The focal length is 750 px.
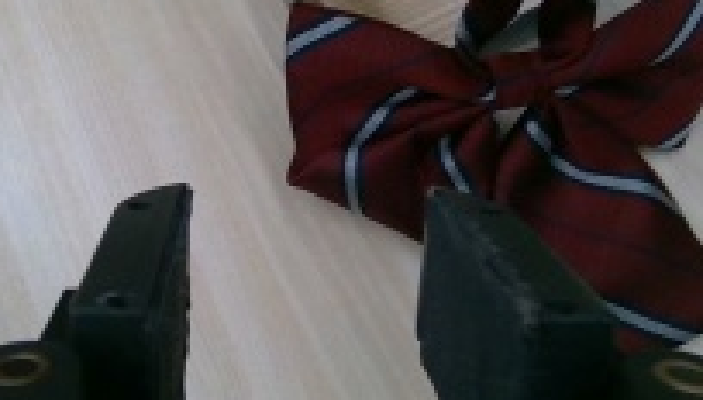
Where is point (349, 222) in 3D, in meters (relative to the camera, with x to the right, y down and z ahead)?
(-0.002, 0.007, 0.254)

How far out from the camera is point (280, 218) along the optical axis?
0.832 ft

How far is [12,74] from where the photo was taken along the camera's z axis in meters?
0.26

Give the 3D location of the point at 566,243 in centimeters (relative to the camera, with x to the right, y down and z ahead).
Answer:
(6.5, 1.3, 24.3)

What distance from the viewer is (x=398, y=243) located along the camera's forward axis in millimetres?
254

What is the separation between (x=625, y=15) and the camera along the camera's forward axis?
0.23 m

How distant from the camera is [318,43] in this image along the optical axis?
0.21 m

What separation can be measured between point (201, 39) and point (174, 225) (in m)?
0.19

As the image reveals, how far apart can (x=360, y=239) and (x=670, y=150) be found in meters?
0.10

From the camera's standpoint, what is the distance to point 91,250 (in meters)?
0.25

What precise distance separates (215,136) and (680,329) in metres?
0.16

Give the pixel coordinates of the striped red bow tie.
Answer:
[511, 146]

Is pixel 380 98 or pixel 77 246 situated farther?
pixel 77 246

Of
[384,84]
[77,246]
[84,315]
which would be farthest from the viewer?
[77,246]

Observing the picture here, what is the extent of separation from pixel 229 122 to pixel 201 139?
1.1 cm

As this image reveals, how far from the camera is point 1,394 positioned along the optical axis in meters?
0.06

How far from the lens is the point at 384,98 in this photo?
227mm

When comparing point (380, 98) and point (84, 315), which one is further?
point (380, 98)
